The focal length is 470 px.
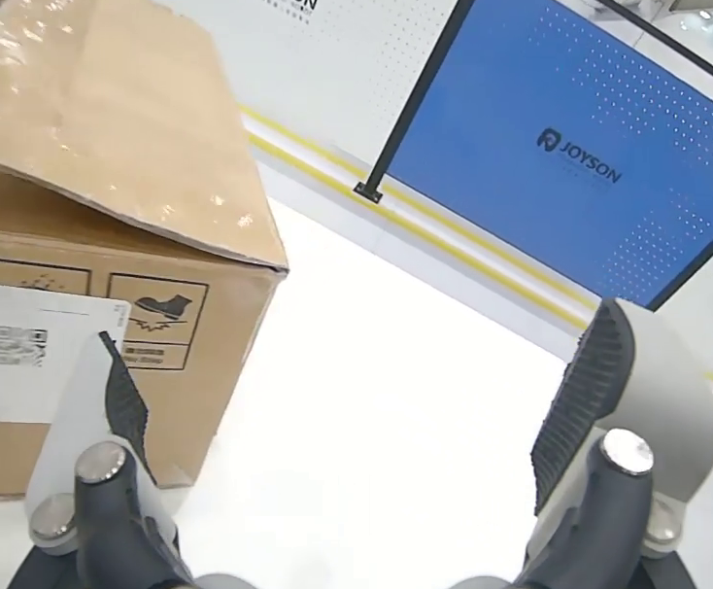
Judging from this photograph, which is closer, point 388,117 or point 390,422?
point 390,422

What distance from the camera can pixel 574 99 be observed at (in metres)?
1.886

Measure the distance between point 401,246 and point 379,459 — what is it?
66.71 inches

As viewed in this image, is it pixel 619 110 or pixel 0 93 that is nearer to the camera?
pixel 0 93

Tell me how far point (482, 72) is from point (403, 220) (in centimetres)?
72.7

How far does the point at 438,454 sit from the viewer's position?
1.214ft

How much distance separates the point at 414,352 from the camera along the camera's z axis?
17.68 inches

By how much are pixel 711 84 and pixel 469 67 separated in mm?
1002

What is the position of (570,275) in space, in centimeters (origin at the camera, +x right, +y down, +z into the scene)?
(104.4, -6.3, 227.7)

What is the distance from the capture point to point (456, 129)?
210.1 cm

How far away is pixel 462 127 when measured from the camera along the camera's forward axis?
2.088 metres

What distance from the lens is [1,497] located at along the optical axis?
239 mm

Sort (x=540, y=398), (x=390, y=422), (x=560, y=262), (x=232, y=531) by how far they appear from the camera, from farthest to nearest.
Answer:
(x=560, y=262) → (x=540, y=398) → (x=390, y=422) → (x=232, y=531)

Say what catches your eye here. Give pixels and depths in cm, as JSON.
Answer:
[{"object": "box", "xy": [4, 207], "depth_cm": 16.4}]

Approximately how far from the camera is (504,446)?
40.6 cm

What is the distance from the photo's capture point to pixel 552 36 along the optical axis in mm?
1796

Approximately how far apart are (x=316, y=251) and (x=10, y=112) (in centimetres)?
35.2

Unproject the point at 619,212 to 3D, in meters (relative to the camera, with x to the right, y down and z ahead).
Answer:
(1.175, -0.344, 2.055)
